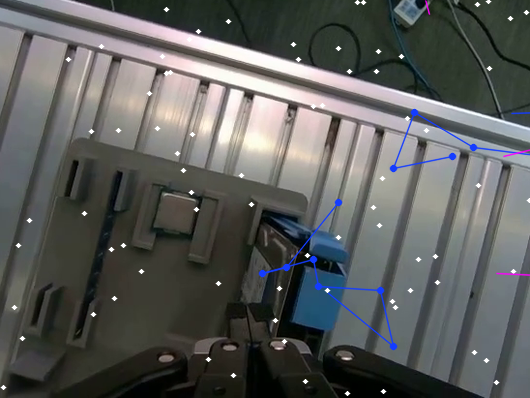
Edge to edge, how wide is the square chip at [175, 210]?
31 mm

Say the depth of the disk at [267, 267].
228 mm

